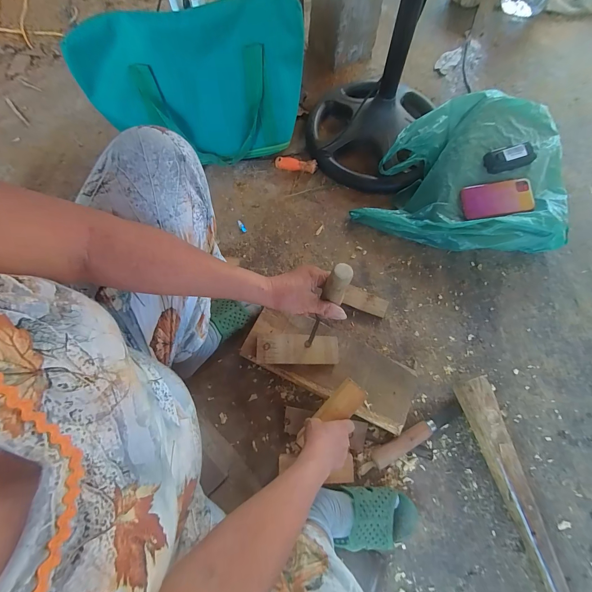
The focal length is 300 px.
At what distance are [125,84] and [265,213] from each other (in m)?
0.392

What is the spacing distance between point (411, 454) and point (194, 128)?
0.872 metres

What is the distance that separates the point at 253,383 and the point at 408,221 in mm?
520

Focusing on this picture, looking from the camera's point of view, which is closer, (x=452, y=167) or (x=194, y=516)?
(x=194, y=516)

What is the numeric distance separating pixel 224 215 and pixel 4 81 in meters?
0.909

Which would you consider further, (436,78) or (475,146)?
(436,78)

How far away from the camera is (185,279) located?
333 mm

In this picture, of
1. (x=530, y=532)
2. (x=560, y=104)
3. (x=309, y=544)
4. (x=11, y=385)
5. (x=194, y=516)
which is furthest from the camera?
(x=560, y=104)

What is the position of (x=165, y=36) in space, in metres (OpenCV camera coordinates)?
(-0.262, -0.524, 0.605)

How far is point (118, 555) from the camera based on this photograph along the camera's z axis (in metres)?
0.168

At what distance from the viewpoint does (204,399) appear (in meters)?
0.610

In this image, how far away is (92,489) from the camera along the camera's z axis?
0.180 m

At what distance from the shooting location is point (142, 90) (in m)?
0.654

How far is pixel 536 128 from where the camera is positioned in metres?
0.709

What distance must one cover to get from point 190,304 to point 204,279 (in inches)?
3.85

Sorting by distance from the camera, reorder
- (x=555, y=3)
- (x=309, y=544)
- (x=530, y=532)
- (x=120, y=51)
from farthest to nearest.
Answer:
(x=555, y=3)
(x=120, y=51)
(x=530, y=532)
(x=309, y=544)

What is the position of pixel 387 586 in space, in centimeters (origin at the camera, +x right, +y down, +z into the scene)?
(15.9, 50.0, 51.1)

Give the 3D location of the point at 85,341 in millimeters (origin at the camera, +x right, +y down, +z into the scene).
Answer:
(-146, 31, 209)

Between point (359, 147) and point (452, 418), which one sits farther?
point (359, 147)

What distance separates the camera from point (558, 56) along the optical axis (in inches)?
40.35

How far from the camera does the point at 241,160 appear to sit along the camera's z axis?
807 mm

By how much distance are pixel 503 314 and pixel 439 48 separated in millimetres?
993

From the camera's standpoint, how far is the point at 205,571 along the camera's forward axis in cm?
23.1
